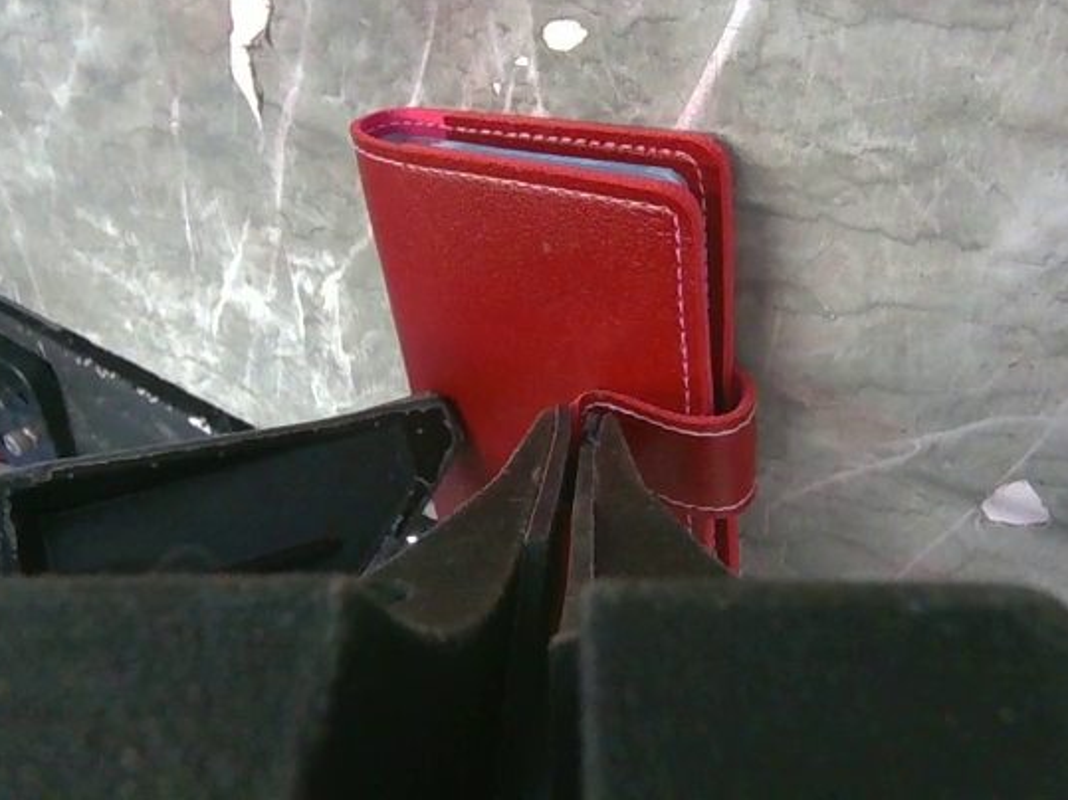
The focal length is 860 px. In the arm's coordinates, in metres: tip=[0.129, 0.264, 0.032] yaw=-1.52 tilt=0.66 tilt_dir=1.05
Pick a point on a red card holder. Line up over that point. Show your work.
Red card holder: pixel (551, 220)
Where the gripper would land: (605, 405)
Error right in the image ≈ -0.008 m
Error up in the image ≈ 0.035 m
Image right, in the arm's axes = (cos(yaw), sin(yaw)) = (cos(-1.52), sin(-1.52)) = (0.051, -0.999)
Image up, in the arm's axes = (-sin(yaw), cos(yaw)) = (0.999, 0.051)
Move = error right · image right + error up · image up = -0.008 · (0.051, -0.999) + 0.035 · (0.999, 0.051) = (0.035, 0.010) m
Target = tip + move = (0.129, 0.264) + (0.035, 0.010) = (0.164, 0.274) m
Distance to move = √(0.035² + 0.010²) = 0.036 m
Lined up to begin with (within 0.02 m)? 0.036 ≥ 0.02, so no
